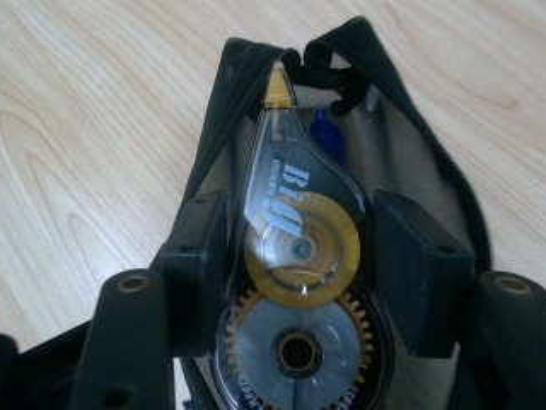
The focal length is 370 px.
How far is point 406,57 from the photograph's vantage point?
8.59 inches

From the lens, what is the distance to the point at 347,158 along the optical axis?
201mm

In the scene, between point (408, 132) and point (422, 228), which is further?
point (408, 132)

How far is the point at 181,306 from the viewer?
0.247 feet

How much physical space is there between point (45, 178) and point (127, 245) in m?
0.066

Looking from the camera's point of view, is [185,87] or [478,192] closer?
[478,192]

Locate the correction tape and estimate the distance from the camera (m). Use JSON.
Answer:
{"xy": [297, 248], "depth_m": 0.098}

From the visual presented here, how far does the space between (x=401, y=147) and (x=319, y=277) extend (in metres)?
0.129

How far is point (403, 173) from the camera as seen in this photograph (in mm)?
197

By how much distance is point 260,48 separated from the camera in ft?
0.489

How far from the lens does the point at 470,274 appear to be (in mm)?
73

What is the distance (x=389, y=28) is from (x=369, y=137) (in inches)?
2.96

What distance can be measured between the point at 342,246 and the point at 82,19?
0.243 meters

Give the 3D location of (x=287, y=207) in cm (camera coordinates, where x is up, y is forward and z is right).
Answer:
(-0.1, 10.0, 0.4)

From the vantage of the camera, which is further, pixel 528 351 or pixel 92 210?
pixel 92 210

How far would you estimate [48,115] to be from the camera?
22.0 cm

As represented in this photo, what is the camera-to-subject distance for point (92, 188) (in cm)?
20.4

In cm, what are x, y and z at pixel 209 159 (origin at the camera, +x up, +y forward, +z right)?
(1.5, 11.9, -2.1)
